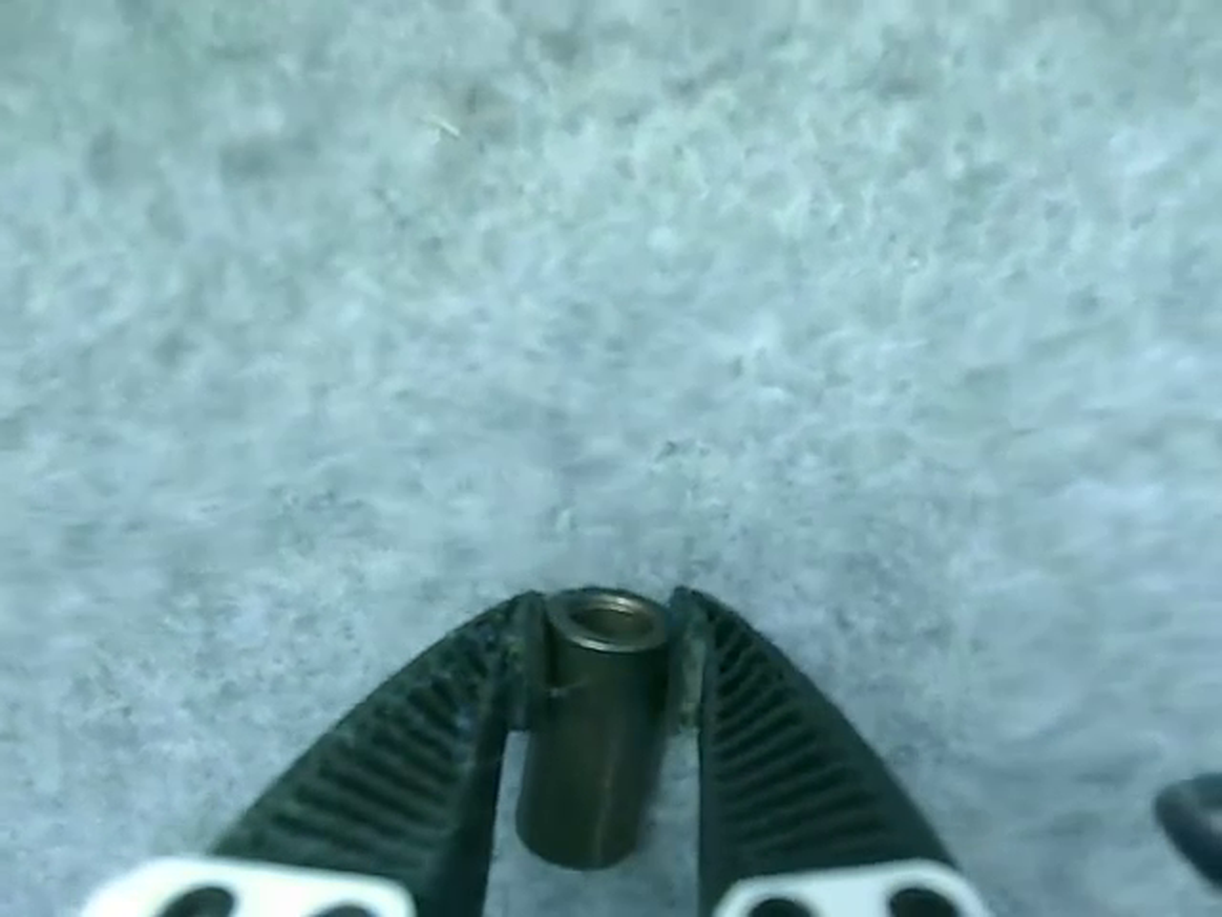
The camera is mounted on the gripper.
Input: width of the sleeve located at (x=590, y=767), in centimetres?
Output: 1.9 cm
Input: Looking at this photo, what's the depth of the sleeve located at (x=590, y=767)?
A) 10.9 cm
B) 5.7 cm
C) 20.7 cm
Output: A
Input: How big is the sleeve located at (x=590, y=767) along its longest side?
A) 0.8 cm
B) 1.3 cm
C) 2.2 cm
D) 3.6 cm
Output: D
